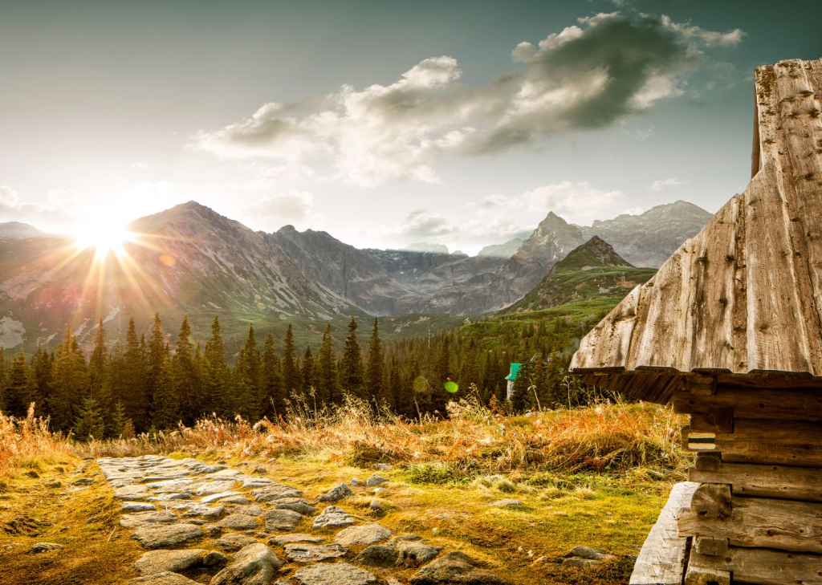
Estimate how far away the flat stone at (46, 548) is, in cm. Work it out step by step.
Opposite edges: (30, 551), (63, 547)
Physical span ~ 31.4 cm
Span in pixels = sqrt((63 - 30)**2 + (551 - 547)**2) = 33 px
Focal length ~ 430 px
Depth = focal length * physical span / span in pixels = 430 * 31.4 / 33 = 409.2 cm
